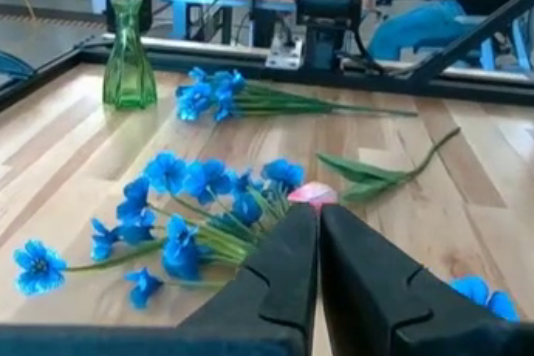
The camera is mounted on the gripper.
For the blue flower at (44, 267), the width is 25 mm.
The distance between the lens and the blue flower at (44, 267) is 295 mm.
